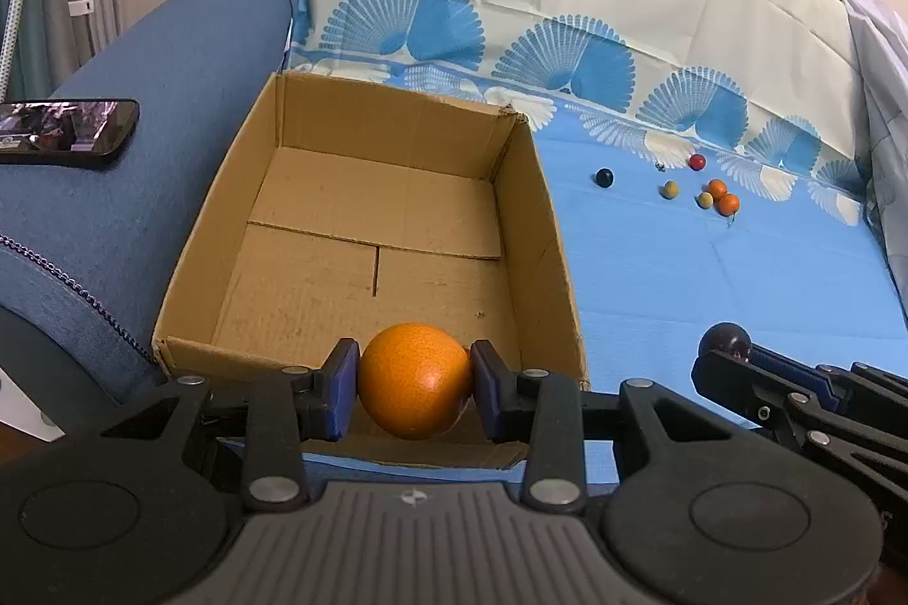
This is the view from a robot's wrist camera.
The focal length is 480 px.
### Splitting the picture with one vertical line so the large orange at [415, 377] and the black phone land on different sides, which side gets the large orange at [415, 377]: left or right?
Right

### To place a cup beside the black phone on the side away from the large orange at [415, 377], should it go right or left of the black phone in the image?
Left

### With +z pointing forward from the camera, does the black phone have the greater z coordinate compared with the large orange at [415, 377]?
Yes

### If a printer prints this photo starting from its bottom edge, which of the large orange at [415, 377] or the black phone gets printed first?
The large orange

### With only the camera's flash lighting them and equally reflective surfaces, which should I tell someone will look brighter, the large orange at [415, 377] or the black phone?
The large orange

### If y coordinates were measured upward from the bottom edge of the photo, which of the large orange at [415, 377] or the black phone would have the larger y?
The black phone

